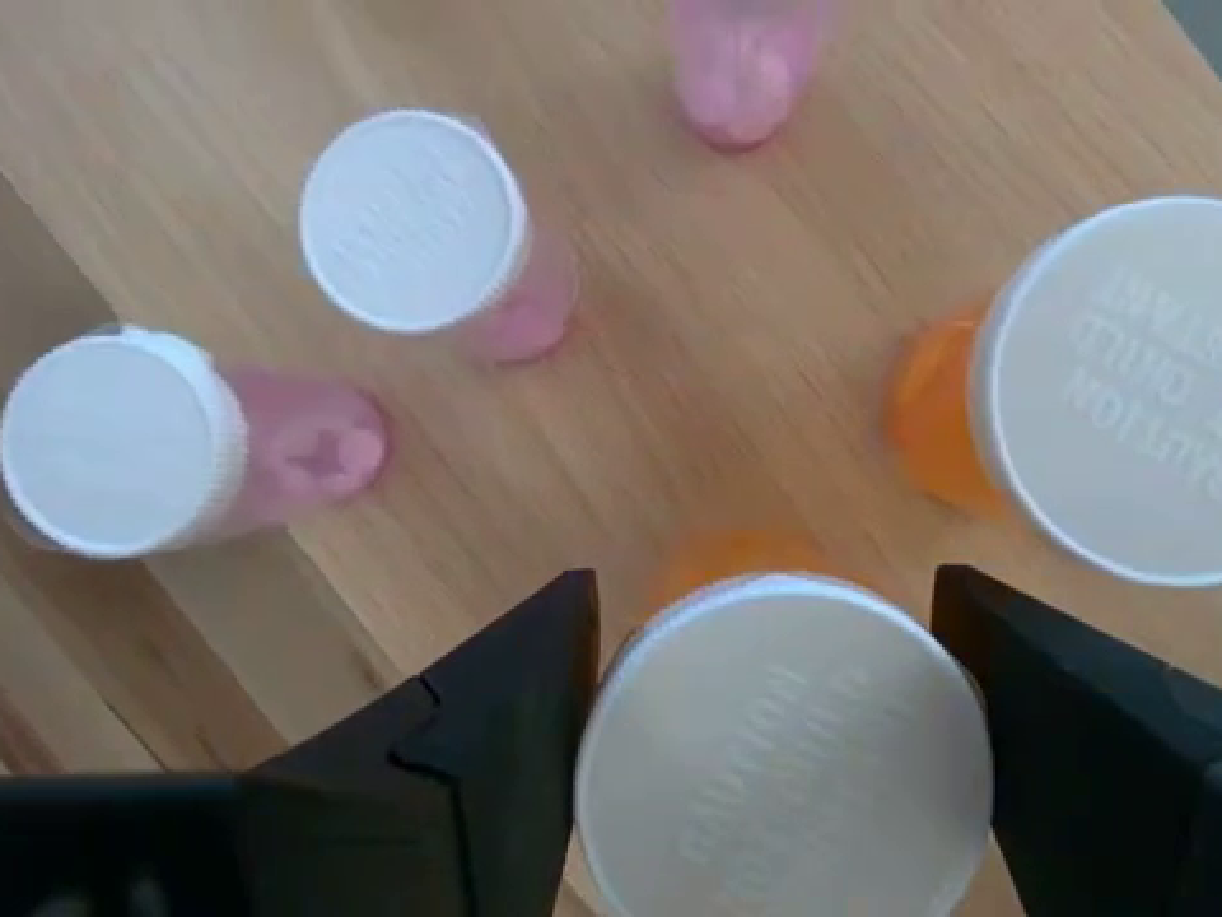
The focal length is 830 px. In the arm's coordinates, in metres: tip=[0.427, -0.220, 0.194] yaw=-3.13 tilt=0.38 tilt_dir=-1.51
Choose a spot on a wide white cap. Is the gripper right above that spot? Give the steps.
Wide white cap: at (782, 745)
Going straight down, the gripper lands at: (781, 601)
Offset right in the image ≈ -0.002 m
Offset up in the image ≈ -0.010 m
Image right, in the arm's axes = (cos(yaw), sin(yaw)) = (cos(-3.13), sin(-3.13)) = (-1.000, -0.012)
Image up, in the arm's axes = (-sin(yaw), cos(yaw)) = (0.012, -1.000)
Move = offset right × image right + offset up × image up = -0.002 × (-1.000, -0.012) + (-0.010) × (0.012, -1.000) = (0.002, 0.010) m
Goal = tip + move = (0.427, -0.220) + (0.002, 0.010) = (0.429, -0.210) m
Distance to move = √(0.002² + 0.010²) = 0.010 m
Lined up (within 0.02 m)? 0.010 < 0.02, so yes
